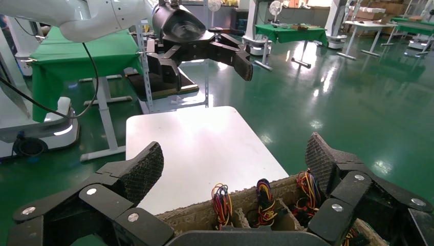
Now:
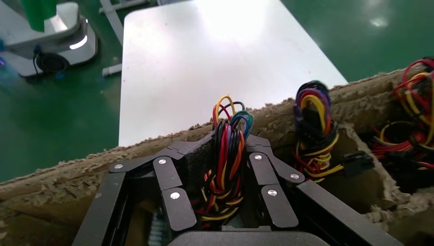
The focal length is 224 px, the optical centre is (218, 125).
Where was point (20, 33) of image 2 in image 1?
[10, 121]
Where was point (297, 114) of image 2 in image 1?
[257, 193]
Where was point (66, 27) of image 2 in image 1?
[55, 117]
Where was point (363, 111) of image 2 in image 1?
[286, 192]
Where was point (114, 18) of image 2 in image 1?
[106, 115]
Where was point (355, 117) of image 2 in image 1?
[283, 195]
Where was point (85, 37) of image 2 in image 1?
[71, 126]
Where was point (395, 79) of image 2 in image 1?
[297, 178]
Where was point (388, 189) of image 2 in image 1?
[296, 225]
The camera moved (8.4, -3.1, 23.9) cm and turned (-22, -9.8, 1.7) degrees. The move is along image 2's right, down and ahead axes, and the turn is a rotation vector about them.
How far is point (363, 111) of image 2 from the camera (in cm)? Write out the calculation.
In image 1: (286, 192)
Lens distortion: small
Corrected for the turn = (286, 192) rotated by (22, 9.8, -1.7) degrees = (328, 103)
Parallax in x = 328 - 363 = -35 px
Pixels from centre = 328 - 218 = 110 px
Depth = (focal length * move right - pixels from centre * move ahead) / parallax = (224 * 8.4 - 110 * 23.9) / (-35) = (1881.6 - 2629) / (-35) = -747.4 / (-35) = 21.4 cm
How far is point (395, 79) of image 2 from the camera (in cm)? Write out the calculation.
In image 1: (297, 178)
Lens distortion: small
Corrected for the turn = (297, 178) rotated by (22, 9.8, -1.7) degrees = (342, 88)
Parallax in x = 342 - 395 = -53 px
Pixels from centre = 342 - 218 = 124 px
Depth = (focal length * move right - pixels from centre * move ahead) / parallax = (224 * 8.4 - 124 * 23.9) / (-53) = (1881.6 - 2963.6) / (-53) = -1082 / (-53) = 20.4 cm
